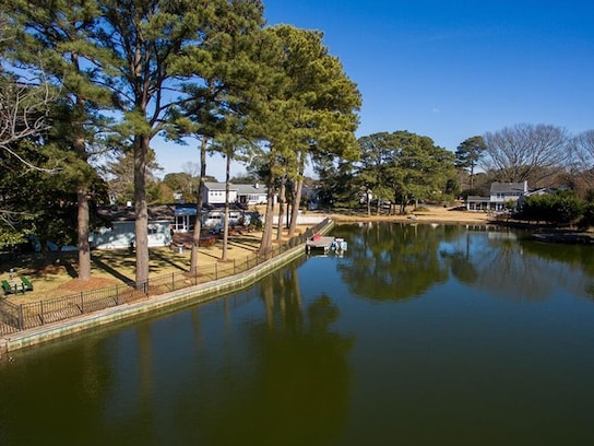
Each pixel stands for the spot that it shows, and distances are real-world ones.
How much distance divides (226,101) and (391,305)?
11.0 meters

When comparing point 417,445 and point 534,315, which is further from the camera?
point 534,315

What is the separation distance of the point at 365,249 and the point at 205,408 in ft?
87.5

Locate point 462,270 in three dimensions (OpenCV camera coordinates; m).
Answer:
(10.47, 3.01, 26.38)

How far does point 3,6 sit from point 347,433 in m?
15.2

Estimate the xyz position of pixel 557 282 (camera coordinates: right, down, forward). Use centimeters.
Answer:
(1435, 328, 2307)

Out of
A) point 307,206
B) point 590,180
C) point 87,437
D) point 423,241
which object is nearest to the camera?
point 87,437

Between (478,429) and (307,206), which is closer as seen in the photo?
(478,429)

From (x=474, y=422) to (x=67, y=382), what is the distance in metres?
9.80

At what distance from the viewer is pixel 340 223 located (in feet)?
186

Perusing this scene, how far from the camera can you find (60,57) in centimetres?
1234

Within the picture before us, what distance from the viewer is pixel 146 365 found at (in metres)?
11.5

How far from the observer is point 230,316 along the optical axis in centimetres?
1608

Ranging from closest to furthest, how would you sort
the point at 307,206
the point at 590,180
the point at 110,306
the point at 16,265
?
1. the point at 110,306
2. the point at 16,265
3. the point at 590,180
4. the point at 307,206

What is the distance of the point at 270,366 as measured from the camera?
1164 centimetres

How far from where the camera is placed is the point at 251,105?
15.8 metres

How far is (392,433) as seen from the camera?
8619 millimetres

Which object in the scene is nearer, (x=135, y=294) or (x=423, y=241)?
(x=135, y=294)

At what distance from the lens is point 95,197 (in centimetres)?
1973

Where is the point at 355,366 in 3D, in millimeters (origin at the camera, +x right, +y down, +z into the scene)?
(1653, 4076, 11761)

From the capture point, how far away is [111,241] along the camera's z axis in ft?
90.8

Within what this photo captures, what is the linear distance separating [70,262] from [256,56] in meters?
14.7

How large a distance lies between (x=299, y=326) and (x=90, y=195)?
11855 millimetres
